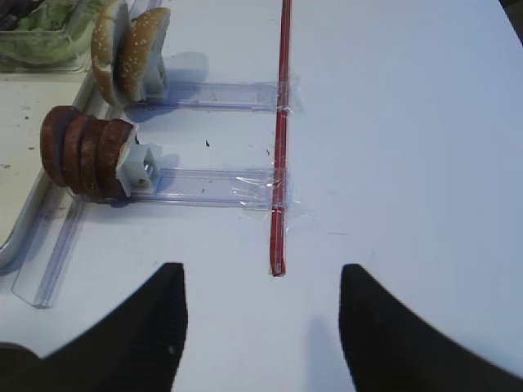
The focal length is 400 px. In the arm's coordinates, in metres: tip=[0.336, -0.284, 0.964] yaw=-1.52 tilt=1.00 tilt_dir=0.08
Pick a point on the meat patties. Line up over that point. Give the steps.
Meat patties: pixel (82, 156)
Going straight down, the gripper lands at: (274, 386)
Offset right in the image ≈ -0.136 m
Offset up in the image ≈ 0.143 m
Image right, in the arm's axes = (cos(yaw), sin(yaw)) = (cos(-1.52), sin(-1.52)) = (0.051, -0.999)
Image up, in the arm's axes = (-sin(yaw), cos(yaw)) = (0.999, 0.051)
Move = offset right × image right + offset up × image up = -0.136 × (0.051, -0.999) + 0.143 × (0.999, 0.051) = (0.136, 0.143) m
Goal = tip + move = (0.336, -0.284) + (0.136, 0.143) = (0.472, -0.141) m
Length of the move = √(0.136² + 0.143²) = 0.197 m
Already lined up (within 0.02 m)? 0.197 ≥ 0.02, so no
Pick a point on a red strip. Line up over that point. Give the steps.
Red strip: pixel (279, 205)
Going straight down, the gripper lands at: (274, 386)
Offset right in the image ≈ 0.007 m
Offset up in the image ≈ 0.135 m
Image right, in the arm's axes = (cos(yaw), sin(yaw)) = (cos(-1.52), sin(-1.52)) = (0.051, -0.999)
Image up, in the arm's axes = (-sin(yaw), cos(yaw)) = (0.999, 0.051)
Move = offset right × image right + offset up × image up = 0.007 × (0.051, -0.999) + 0.135 × (0.999, 0.051) = (0.135, 0.000) m
Goal = tip + move = (0.336, -0.284) + (0.135, 0.000) = (0.471, -0.284) m
Length of the move = √(0.135² + 0.000²) = 0.135 m
Already lined up (within 0.02 m)? 0.135 ≥ 0.02, so no
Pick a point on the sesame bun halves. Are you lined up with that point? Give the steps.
Sesame bun halves: pixel (127, 49)
Going straight down, the gripper lands at: (274, 386)
Offset right in the image ≈ -0.117 m
Offset up in the image ≈ 0.242 m
Image right, in the arm's axes = (cos(yaw), sin(yaw)) = (cos(-1.52), sin(-1.52)) = (0.051, -0.999)
Image up, in the arm's axes = (-sin(yaw), cos(yaw)) = (0.999, 0.051)
Move = offset right × image right + offset up × image up = -0.117 × (0.051, -0.999) + 0.242 × (0.999, 0.051) = (0.236, 0.129) m
Goal = tip + move = (0.336, -0.284) + (0.236, 0.129) = (0.572, -0.155) m
Length of the move = √(0.236² + 0.129²) = 0.269 m
Lined up (within 0.02 m)? 0.269 ≥ 0.02, so no
